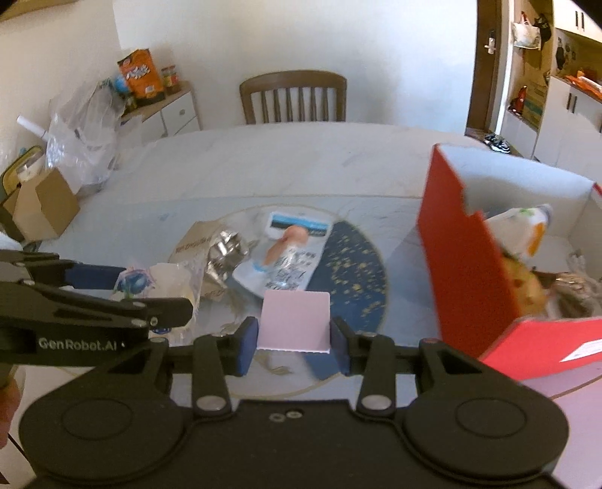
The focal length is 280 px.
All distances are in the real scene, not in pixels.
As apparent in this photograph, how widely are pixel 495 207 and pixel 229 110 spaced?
1.214 meters

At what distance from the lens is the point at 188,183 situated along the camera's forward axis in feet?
1.436

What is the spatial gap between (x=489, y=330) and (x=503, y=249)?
0.127 meters

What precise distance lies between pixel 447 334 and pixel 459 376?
0.555 ft

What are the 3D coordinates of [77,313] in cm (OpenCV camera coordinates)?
(-9.2, 2.4, 9.0)

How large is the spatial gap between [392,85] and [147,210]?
1109 millimetres

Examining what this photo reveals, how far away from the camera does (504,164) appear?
0.776ft

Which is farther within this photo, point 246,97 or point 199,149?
point 246,97

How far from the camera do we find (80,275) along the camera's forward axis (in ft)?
0.528

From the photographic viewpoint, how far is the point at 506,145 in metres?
2.003

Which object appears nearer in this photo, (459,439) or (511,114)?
(459,439)

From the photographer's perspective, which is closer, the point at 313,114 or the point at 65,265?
the point at 65,265

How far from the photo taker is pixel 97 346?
89mm

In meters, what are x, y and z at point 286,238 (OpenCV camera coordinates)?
(-0.010, -0.020, 0.298)

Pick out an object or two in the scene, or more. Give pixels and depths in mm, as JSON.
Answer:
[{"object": "open red box", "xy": [462, 263], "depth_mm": 186}]

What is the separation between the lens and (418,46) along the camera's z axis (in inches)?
32.95

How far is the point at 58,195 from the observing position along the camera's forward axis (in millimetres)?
375

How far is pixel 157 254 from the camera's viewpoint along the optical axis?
1.063 ft
